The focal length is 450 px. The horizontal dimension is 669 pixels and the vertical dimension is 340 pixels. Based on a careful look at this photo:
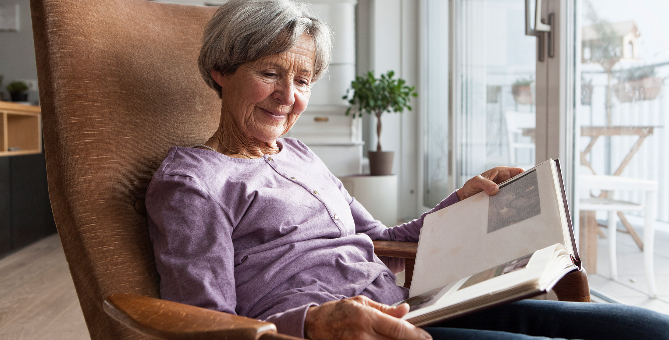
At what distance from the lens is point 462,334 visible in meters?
0.66

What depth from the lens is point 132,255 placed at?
0.80 metres

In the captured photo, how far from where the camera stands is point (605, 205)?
60.7 inches

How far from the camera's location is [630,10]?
1.39 meters

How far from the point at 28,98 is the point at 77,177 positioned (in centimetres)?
397

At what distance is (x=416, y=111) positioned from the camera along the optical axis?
136 inches

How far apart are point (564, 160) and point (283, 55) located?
1.18 metres

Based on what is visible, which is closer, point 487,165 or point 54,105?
point 54,105

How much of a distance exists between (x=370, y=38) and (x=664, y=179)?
2724 millimetres

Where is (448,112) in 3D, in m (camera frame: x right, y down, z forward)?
(0.71, -0.36, 2.82)

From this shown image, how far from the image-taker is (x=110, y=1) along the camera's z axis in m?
0.96

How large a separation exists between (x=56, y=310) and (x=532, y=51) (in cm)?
235

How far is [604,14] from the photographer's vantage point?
148 centimetres

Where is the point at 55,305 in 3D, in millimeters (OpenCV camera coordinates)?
(-1278, 620, 2051)

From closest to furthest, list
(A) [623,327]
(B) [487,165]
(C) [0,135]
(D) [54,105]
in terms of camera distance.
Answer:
(A) [623,327] < (D) [54,105] < (B) [487,165] < (C) [0,135]

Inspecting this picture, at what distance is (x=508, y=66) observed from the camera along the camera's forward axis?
2082 mm

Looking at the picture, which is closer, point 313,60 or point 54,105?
point 54,105

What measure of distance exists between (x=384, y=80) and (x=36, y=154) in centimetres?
261

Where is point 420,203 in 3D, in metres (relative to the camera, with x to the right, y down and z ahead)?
(0.66, 0.26, 3.46)

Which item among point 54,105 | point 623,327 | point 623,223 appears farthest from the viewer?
point 623,223

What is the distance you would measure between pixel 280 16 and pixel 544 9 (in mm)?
1182

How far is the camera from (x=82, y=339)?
5.58 feet
